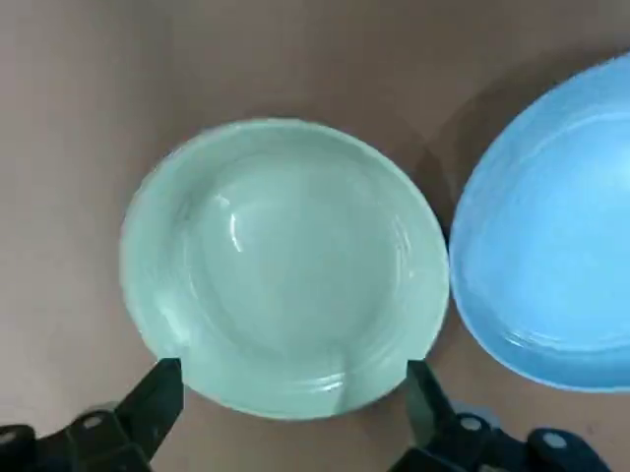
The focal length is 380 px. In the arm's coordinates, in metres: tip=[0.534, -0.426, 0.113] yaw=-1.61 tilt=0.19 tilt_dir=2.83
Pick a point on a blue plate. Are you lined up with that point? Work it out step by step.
Blue plate: at (551, 246)
Going straight down, the gripper lands at: (315, 264)
Offset right in the image ≈ 0.153 m
Offset up in the image ≈ 0.017 m
Image right, in the arm's axes = (cos(yaw), sin(yaw)) = (cos(-1.61), sin(-1.61)) = (-0.039, -0.999)
Image up, in the arm's axes = (-sin(yaw), cos(yaw)) = (0.999, -0.039)
Move = offset right × image right + offset up × image up = 0.153 × (-0.039, -0.999) + 0.017 × (0.999, -0.039) = (0.011, -0.154) m
New position = tip + move = (0.534, -0.426) + (0.011, -0.154) = (0.545, -0.580) m
Distance to move = √(0.011² + (-0.154)²) = 0.154 m
Lined up (within 0.02 m)? 0.154 ≥ 0.02, so no
